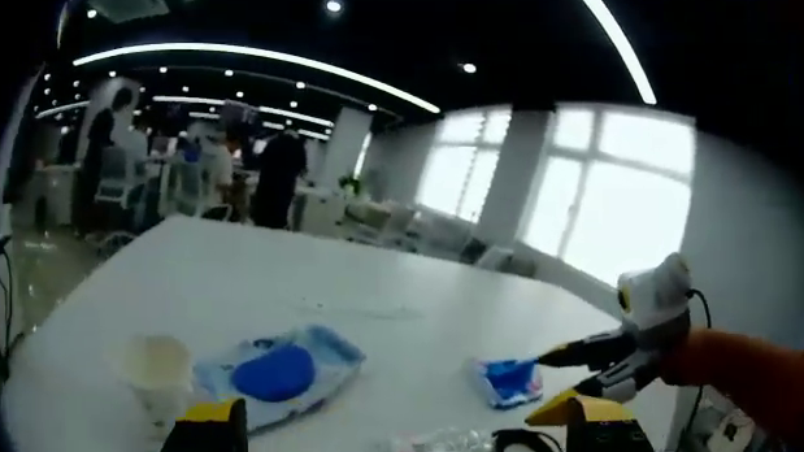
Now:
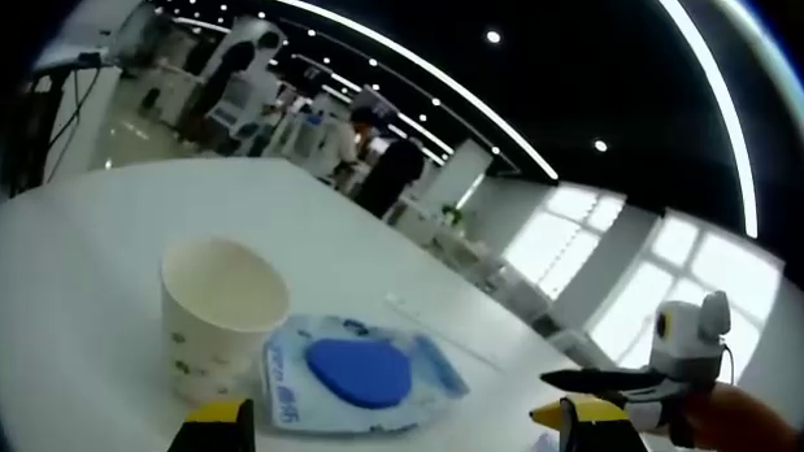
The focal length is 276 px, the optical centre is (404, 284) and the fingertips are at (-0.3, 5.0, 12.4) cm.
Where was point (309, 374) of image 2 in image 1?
[239, 394]
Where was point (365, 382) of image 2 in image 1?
[279, 382]
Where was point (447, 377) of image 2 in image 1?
[345, 351]
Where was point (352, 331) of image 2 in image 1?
[262, 348]
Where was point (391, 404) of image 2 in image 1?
[302, 390]
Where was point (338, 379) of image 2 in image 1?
[258, 389]
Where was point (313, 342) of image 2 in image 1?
[235, 369]
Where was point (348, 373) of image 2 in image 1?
[265, 381]
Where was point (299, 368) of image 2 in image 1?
[231, 392]
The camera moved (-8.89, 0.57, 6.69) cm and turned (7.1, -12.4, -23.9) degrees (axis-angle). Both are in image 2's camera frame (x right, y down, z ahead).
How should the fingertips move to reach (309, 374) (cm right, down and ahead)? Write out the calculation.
In image 1: (239, 394)
Lens distortion: too large to triangulate
Estimated depth ≈ 19.6 cm
Right of the camera ≈ -7.3 cm
Down from the camera ≈ 7.0 cm
From the fingertips = (right, down, depth) - fingertips = (-7.3, 7.0, 19.6) - (-0.3, 5.0, 12.4) = (-7.0, 2.0, 7.2) cm
Between the fingers? no
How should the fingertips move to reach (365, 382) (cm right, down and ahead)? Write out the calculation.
In image 1: (279, 382)
Lens distortion: too large to triangulate
Estimated depth ≈ 22.0 cm
Right of the camera ≈ -3.3 cm
Down from the camera ≈ 8.3 cm
From the fingertips = (right, down, depth) - fingertips = (-3.3, 8.3, 22.0) - (-0.3, 5.0, 12.4) = (-3.0, 3.3, 9.6) cm
Between the fingers? no
